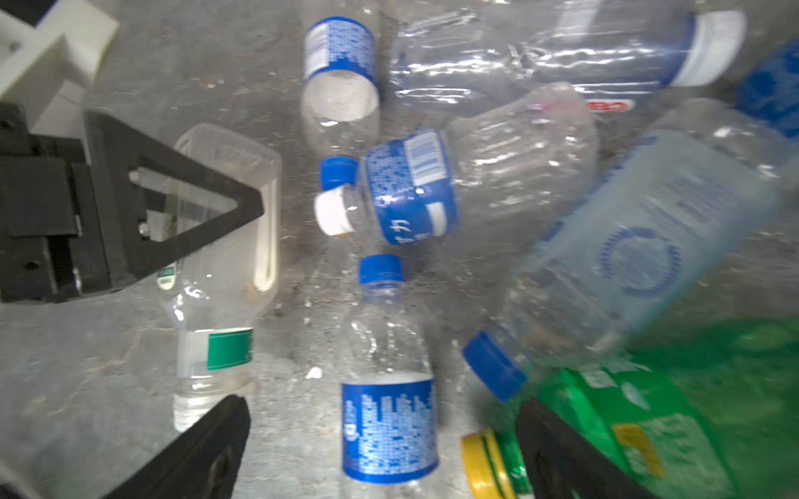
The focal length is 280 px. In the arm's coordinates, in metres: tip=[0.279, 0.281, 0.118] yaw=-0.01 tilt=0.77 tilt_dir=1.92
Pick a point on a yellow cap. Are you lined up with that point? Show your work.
Yellow cap: at (487, 468)
Spot straight below the gripper: (415, 378)
Offset right in the picture ≈ 0.033 m
Offset up in the picture ≈ -0.037 m
Picture right, in the arm's axes = (cos(yaw), sin(yaw)) = (cos(-0.01), sin(-0.01)) = (1.000, -0.010)
Picture up, in the arm's axes = (-sin(yaw), cos(yaw)) = (0.010, 1.000)
Move = offset right × picture right + offset up × picture up = 0.033 × (1.000, -0.010) + (-0.037) × (0.010, 1.000) = (0.033, -0.037) m
New position = tip + move = (0.279, 0.281) + (0.033, -0.037) = (0.312, 0.244) m
Length of the move = √(0.033² + (-0.037)²) = 0.050 m
Lined up (within 0.02 m)? 0.050 ≥ 0.02, so no
